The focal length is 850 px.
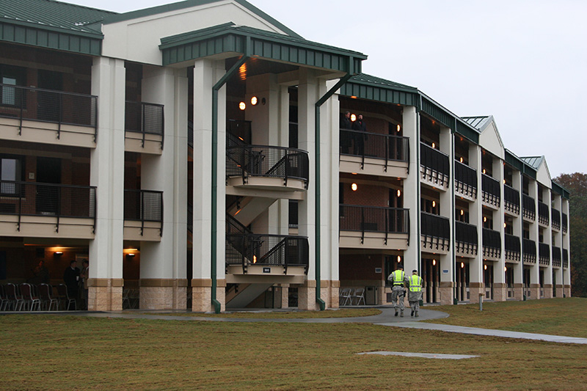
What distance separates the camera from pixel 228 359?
1541cm

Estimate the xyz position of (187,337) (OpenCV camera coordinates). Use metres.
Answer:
(-2.39, 3.21, 19.14)

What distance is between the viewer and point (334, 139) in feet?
110

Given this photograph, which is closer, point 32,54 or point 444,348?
point 444,348

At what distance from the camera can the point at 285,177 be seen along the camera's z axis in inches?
1172

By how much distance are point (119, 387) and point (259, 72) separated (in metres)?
21.6

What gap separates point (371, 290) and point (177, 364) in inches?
1070

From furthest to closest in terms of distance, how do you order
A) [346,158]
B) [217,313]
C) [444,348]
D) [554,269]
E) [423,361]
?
[554,269], [346,158], [217,313], [444,348], [423,361]

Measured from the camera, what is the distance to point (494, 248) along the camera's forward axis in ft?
176

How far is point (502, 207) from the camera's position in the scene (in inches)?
2203

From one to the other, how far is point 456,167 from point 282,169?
59.6 ft

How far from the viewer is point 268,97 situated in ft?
105

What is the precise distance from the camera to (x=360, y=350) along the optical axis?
17.2 metres

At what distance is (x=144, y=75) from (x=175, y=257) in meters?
6.65

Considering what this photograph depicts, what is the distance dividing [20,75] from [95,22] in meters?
3.17

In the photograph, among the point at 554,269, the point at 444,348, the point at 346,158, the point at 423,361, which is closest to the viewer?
the point at 423,361

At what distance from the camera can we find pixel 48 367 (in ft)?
45.6

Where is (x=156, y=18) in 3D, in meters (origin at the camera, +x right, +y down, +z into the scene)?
(-4.80, -6.21, 29.77)

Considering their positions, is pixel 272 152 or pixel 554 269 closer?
pixel 272 152

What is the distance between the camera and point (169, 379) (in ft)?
41.2

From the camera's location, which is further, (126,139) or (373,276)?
(373,276)

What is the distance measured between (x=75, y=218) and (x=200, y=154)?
4.58 metres

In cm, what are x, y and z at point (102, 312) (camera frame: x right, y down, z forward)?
(-611, 373, 2712)
